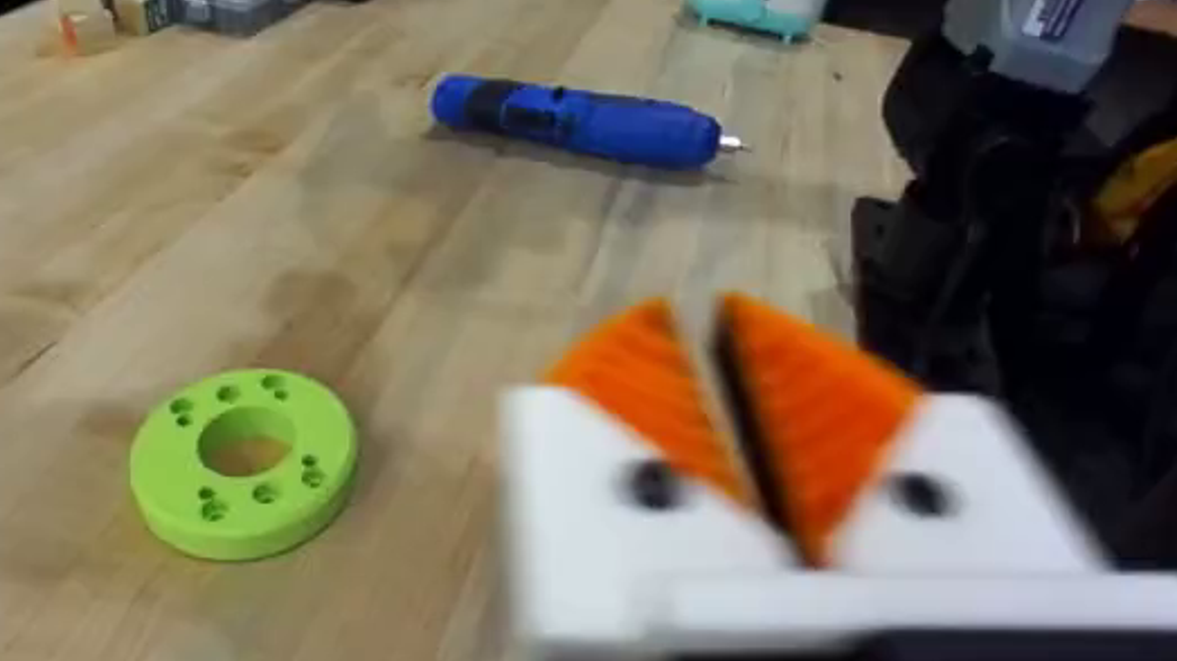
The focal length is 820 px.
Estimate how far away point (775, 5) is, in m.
0.792
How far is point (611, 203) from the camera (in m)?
0.542
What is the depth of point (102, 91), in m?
0.597
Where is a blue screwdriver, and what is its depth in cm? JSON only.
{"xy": [635, 131], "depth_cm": 55.8}
